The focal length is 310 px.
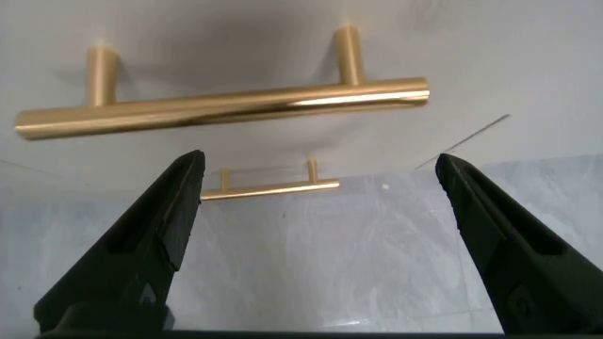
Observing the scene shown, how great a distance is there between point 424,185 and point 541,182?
218 mm

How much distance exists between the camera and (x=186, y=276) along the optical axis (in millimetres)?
525

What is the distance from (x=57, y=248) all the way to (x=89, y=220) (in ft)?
0.224

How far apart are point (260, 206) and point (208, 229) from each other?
0.325ft

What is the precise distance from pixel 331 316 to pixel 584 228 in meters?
0.478

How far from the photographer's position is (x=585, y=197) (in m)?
0.556

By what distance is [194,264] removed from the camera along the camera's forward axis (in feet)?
1.741

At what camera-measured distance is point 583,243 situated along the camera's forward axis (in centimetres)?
53.8

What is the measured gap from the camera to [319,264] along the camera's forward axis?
52.8cm

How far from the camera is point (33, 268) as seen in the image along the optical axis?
531 millimetres

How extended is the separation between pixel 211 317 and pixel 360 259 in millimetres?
267

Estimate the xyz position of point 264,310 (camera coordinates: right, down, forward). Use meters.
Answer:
(-0.058, 0.235, 0.512)

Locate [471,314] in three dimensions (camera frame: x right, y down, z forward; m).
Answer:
(0.288, 0.243, 0.509)

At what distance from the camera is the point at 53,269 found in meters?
0.531

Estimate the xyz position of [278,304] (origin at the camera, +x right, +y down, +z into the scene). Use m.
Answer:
(-0.034, 0.226, 0.514)

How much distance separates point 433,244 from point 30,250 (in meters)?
0.706

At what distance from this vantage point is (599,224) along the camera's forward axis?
54.5cm

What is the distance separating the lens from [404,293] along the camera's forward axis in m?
0.517
